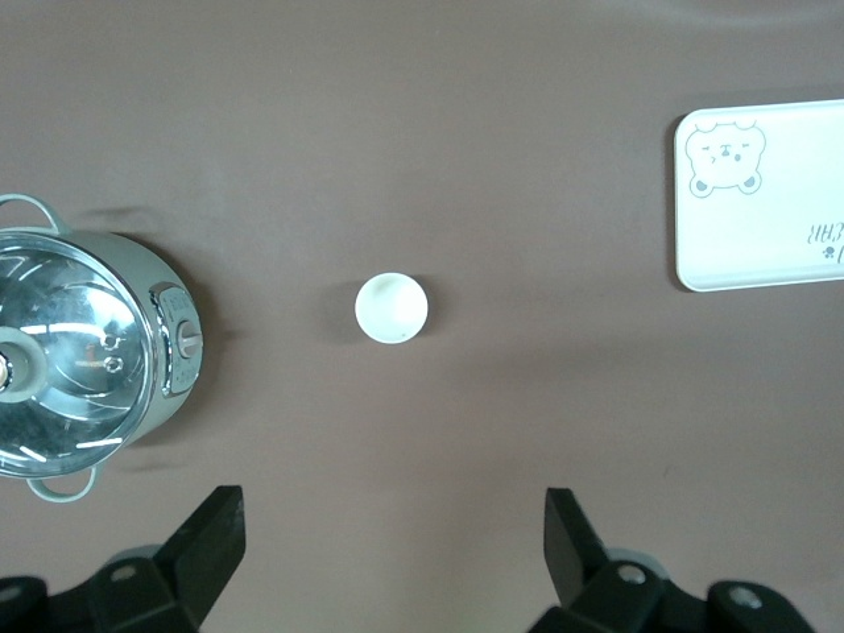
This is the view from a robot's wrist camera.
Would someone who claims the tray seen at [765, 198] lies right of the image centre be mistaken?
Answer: no
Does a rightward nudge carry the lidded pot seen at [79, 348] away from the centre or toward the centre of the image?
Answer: toward the centre
